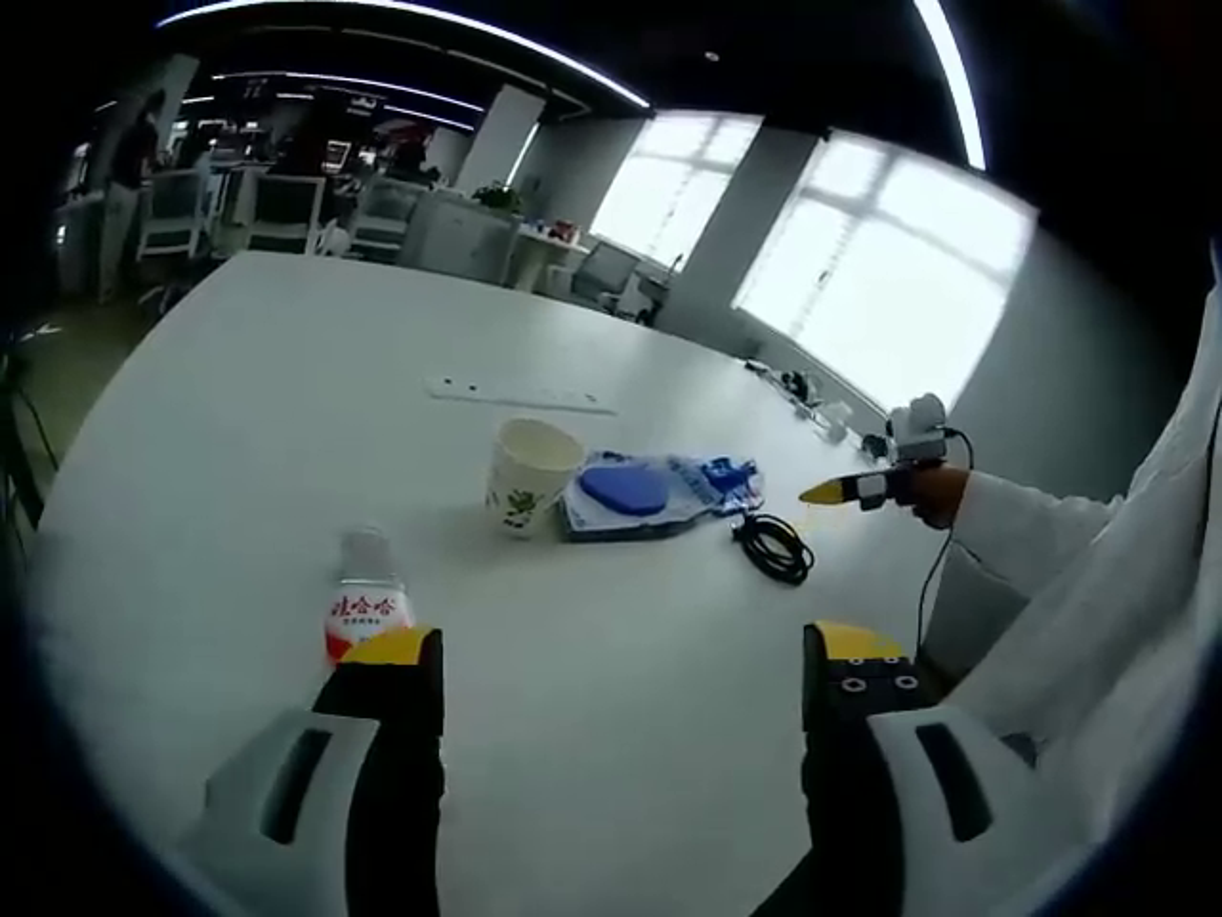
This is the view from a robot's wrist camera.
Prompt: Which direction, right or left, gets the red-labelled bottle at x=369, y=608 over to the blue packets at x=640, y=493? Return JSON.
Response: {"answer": "right"}

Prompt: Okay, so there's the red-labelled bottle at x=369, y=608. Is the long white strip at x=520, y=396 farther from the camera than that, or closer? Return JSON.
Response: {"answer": "farther"}

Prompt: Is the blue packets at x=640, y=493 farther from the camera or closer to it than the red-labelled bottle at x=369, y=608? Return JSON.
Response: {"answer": "farther"}

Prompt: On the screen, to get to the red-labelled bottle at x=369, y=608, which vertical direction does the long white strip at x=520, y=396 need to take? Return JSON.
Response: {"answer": "down"}

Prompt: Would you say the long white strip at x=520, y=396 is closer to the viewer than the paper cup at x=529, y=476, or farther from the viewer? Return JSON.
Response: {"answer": "farther"}

